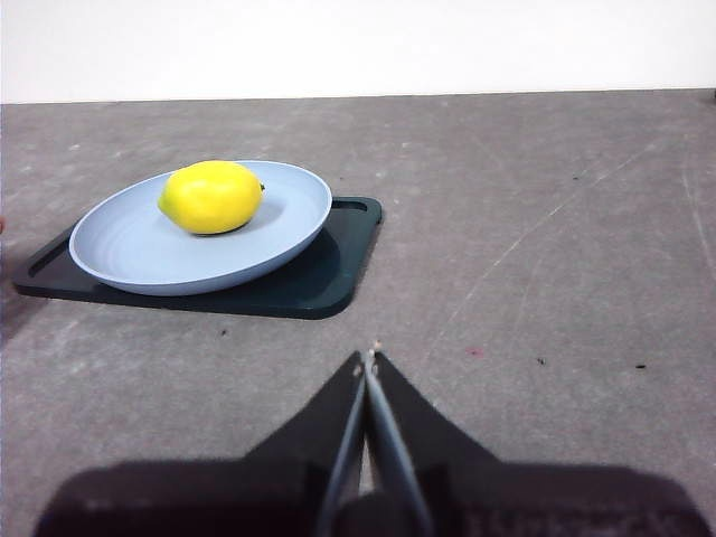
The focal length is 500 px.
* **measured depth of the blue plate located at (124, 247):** 15.8 in
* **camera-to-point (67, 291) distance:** 14.4 in
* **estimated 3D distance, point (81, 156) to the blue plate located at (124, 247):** 11.4 in
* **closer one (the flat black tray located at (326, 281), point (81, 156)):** the flat black tray located at (326, 281)
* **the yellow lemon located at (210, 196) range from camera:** 15.0 in
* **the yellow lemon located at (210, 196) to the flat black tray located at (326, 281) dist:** 4.4 in
